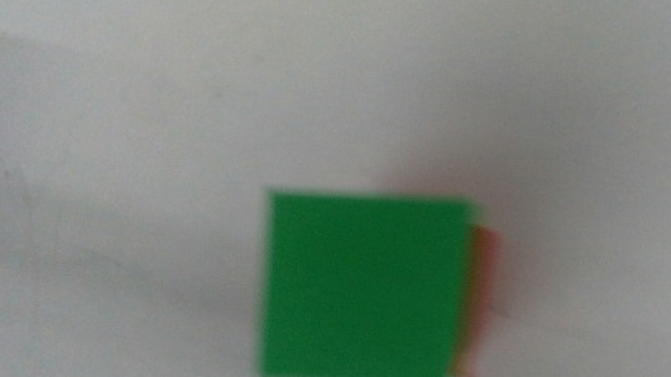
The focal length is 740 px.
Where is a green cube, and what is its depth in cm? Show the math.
Location: (366, 252)
Edges: (266, 285), (462, 294)
Size in the image = √((462 - 266)² + (294 - 285)²) = 196 px
Physical size ≈ 4.5 cm
Depth = focal length × physical size / size in the image = 740 × 4.5 / 196 = 17.0 cm
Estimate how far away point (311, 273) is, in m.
0.169
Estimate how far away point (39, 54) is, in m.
0.275
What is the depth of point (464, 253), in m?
0.167
